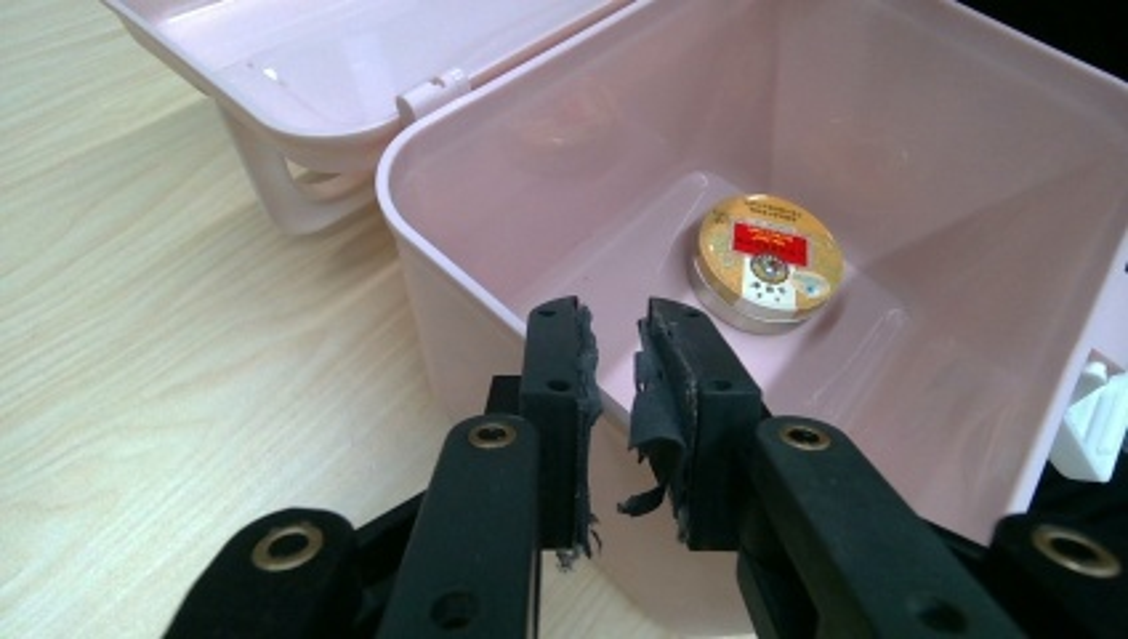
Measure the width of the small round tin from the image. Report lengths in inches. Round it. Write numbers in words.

three inches

